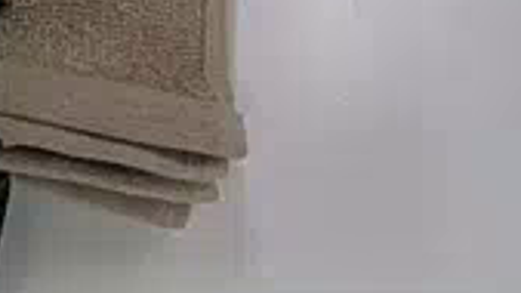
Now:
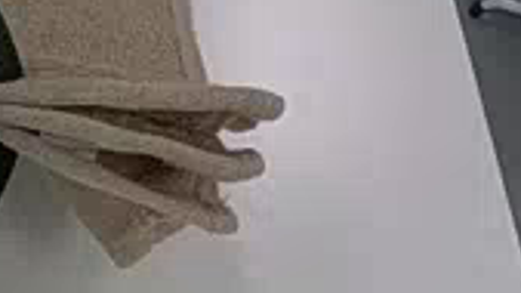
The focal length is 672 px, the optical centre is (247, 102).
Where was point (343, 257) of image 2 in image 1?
[398, 203]
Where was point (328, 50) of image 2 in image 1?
out of view
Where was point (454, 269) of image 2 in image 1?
out of view
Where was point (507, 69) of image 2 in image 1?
out of view
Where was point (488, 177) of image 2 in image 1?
out of view
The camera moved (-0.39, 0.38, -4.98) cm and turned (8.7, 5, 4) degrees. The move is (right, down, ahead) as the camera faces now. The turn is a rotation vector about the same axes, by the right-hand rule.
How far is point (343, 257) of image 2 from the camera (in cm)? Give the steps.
In image 1: (398, 203)
Lens distortion: small
With the camera's turn undone = (398, 203) rotated by (-8.7, -5, -4) degrees = (352, 299)
Disparity in y = 299 − 257 = 42 px
Pixels from centre = 299 − 102 = 197 px
Depth = (focal length × move down − pixels from centre × move ahead) / disparity = (672 × 0.38 − 197 × (-4.98)) / 42 = (255.36 − (-981.06)) / 42 = 1236.42 / 42 = 29.4 cm
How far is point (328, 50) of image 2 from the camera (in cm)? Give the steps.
In image 1: out of view, so can't triangulate
Depth ≈ 35.7 cm
